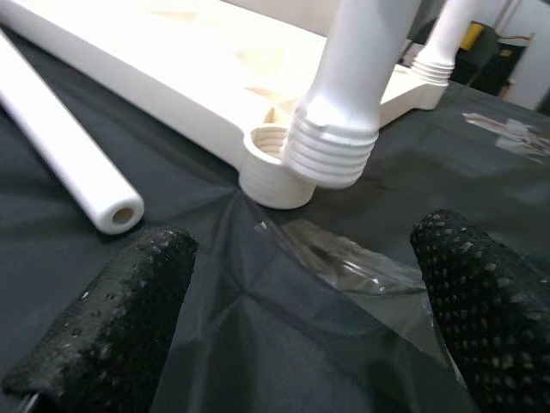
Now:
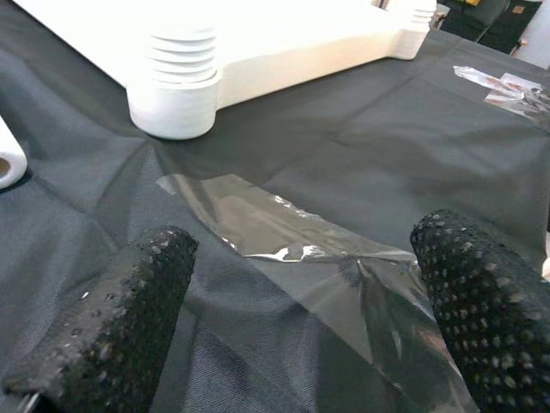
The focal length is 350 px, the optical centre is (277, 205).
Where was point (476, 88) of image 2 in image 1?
[486, 133]
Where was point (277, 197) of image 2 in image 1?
[343, 238]
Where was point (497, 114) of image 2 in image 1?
[509, 157]
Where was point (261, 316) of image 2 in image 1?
[363, 338]
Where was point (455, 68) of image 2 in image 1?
[465, 115]
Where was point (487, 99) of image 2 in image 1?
[498, 144]
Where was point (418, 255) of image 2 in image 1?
on the gripper
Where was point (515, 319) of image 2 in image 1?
on the gripper
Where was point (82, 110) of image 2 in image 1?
[174, 165]
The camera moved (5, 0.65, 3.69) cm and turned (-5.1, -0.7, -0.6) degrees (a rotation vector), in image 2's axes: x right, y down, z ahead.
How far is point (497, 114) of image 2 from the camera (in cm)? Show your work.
Match in image 1: (509, 157)
Lens distortion: small
Without the rotation = (509, 157) rotated by (5.1, 0.7, 0.6) degrees = (520, 127)
Shift in x = 520 - 497 = 23 px
Pixels from centre = 520 - 277 = 243 px
Depth = (focal length · move right - pixels from centre · move ahead) / shift = (350 · 5 - 243 · 3.69) / 23 = (1750 - 896.67) / 23 = 853.33 / 23 = 37.1 cm
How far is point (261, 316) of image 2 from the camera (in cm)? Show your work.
Match in image 1: (363, 338)
Lens distortion: small
Without the rotation = (363, 338) rotated by (5.1, 0.7, 0.6) degrees = (364, 305)
Shift in x = 364 - 261 = 103 px
Pixels from centre = 364 - 277 = 87 px
Depth = (focal length · move right - pixels from centre · move ahead) / shift = (350 · 5 - 87 · 3.69) / 103 = (1750 - 321.03) / 103 = 1428.97 / 103 = 13.9 cm
